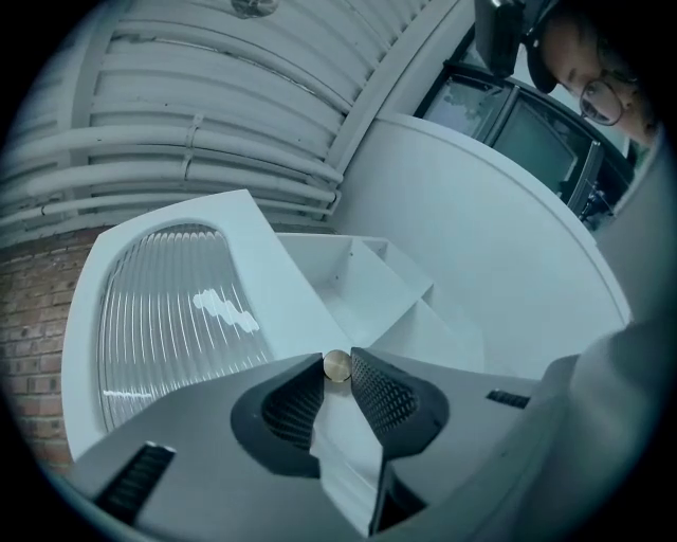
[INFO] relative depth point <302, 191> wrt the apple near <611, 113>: Not in this picture.
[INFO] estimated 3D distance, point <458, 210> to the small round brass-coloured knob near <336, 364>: 107.3 centimetres.
